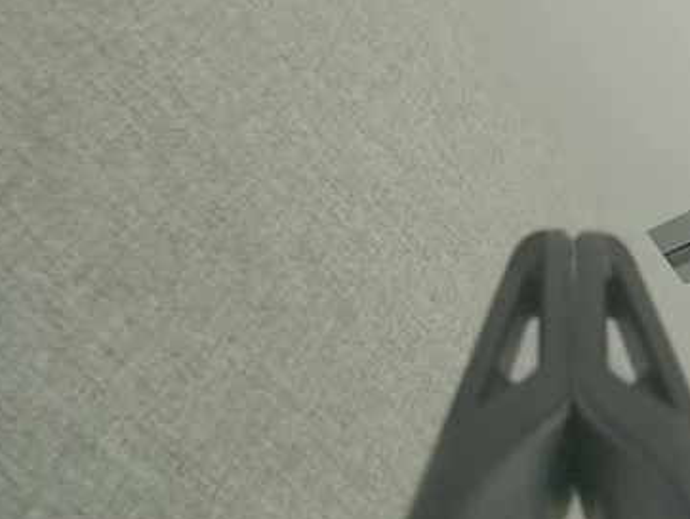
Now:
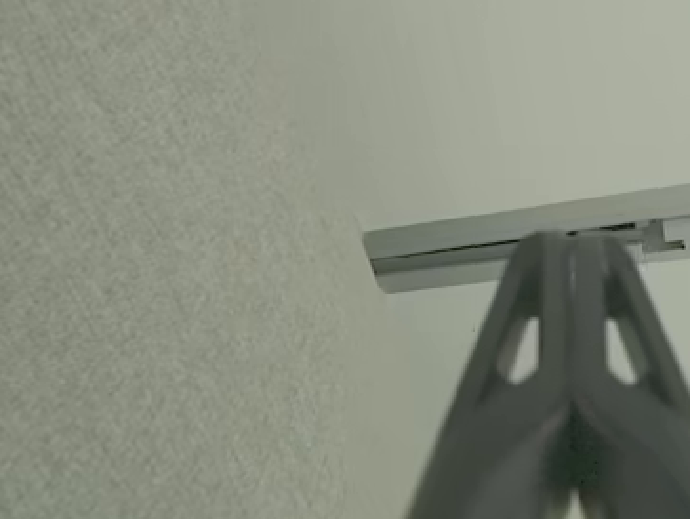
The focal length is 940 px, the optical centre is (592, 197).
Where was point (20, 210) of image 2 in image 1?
[343, 243]
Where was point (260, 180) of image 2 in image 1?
[535, 182]
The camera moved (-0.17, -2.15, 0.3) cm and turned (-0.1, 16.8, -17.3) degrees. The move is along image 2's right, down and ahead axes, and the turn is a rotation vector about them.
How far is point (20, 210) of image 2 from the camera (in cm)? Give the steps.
In image 1: (343, 243)
Lens distortion: small
With the camera's turn undone = (343, 243) rotated by (0.1, -16.8, 17.3) degrees = (15, 116)
Disparity in y = 116 - 210 = -94 px
Pixels from centre = 116 - 197 = -81 px
Depth = (focal length * move down - pixels from centre * move ahead) / disparity = (940 * (-2.15) - (-81) * 0.3) / (-94) = (-2021 - (-24.3)) / (-94) = -1996.7 / (-94) = 21.2 cm
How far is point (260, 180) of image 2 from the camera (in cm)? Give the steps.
In image 1: (535, 182)
Lens distortion: small
With the camera's turn undone = (535, 182) rotated by (0.1, -16.8, 17.3) degrees = (257, 119)
Disparity in y = 119 - 180 = -61 px
Pixels from centre = 119 - 197 = -78 px
Depth = (focal length * move down - pixels from centre * move ahead) / disparity = (940 * (-2.15) - (-78) * 0.3) / (-61) = (-2021 - (-23.4)) / (-61) = -1997.6 / (-61) = 32.7 cm
